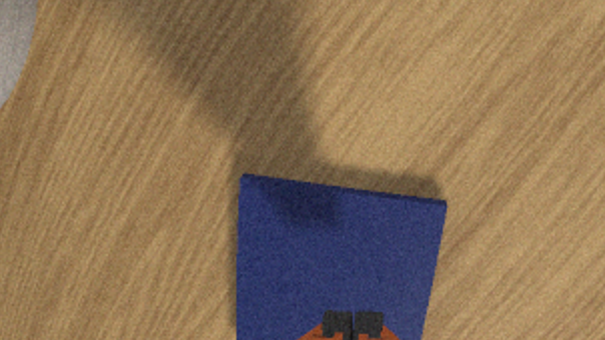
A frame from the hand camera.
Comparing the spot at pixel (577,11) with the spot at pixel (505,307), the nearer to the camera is the spot at pixel (577,11).
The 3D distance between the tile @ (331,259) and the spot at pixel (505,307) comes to 0.063 m.
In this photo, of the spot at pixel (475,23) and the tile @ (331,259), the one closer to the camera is the spot at pixel (475,23).
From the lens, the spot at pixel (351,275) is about 0.160 m away.
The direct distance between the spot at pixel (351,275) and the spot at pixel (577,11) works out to 0.109 m.
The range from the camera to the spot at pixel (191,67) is 0.155 m.
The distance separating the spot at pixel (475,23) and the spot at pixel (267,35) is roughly 0.061 m.
